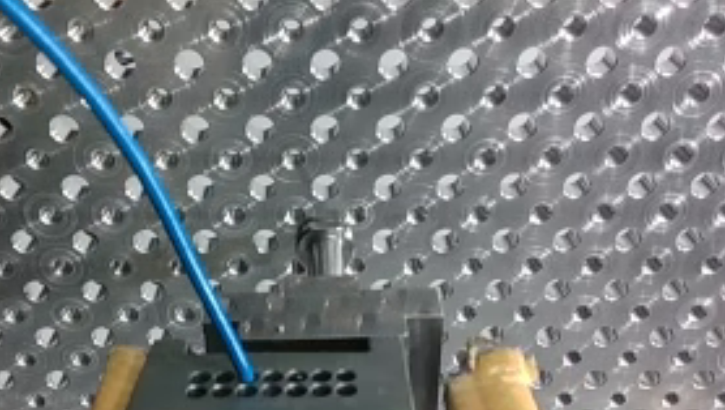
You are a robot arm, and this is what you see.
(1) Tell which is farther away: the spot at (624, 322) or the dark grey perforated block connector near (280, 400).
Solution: I'd go with the spot at (624, 322).
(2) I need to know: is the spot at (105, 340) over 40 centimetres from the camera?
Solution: No.
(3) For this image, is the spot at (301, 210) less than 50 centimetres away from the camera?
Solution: Yes.
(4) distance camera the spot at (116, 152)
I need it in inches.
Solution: The depth is 9.5 inches.
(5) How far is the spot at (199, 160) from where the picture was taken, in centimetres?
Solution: It's 24.4 centimetres away.
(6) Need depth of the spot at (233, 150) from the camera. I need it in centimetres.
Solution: Roughly 24.3 centimetres from the viewpoint.
